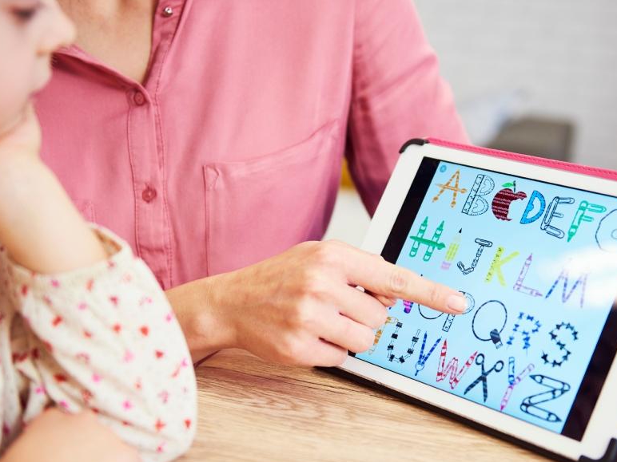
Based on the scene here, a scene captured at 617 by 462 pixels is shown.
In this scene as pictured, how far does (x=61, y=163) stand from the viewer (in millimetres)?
1007

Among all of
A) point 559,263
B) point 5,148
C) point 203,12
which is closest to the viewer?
point 5,148

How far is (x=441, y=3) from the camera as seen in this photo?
358cm

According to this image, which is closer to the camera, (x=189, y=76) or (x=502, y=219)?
(x=502, y=219)

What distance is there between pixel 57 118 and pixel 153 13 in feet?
0.58

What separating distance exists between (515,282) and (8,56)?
0.46 m

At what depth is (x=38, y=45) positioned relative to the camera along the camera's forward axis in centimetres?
54

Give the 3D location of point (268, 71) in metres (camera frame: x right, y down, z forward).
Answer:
(-0.05, -0.21, 1.03)

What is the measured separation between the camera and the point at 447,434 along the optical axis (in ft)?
2.24

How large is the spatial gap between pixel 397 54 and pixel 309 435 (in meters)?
0.60

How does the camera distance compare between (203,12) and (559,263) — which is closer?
(559,263)

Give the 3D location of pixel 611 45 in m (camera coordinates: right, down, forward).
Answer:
(1.33, -0.82, 3.36)

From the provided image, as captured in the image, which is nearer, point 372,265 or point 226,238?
point 372,265

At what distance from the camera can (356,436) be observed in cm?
68

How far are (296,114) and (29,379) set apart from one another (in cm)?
54

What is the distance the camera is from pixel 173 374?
63 cm

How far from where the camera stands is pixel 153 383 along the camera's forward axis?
2.03 ft

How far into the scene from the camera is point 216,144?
39.8 inches

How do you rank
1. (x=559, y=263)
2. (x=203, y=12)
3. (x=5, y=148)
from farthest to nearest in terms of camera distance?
(x=203, y=12), (x=559, y=263), (x=5, y=148)

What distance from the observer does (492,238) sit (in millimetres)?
744

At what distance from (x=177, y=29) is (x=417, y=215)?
1.30ft

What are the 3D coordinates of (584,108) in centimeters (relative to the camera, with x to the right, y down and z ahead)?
(124, -55, 345)

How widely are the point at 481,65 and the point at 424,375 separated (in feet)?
10.1
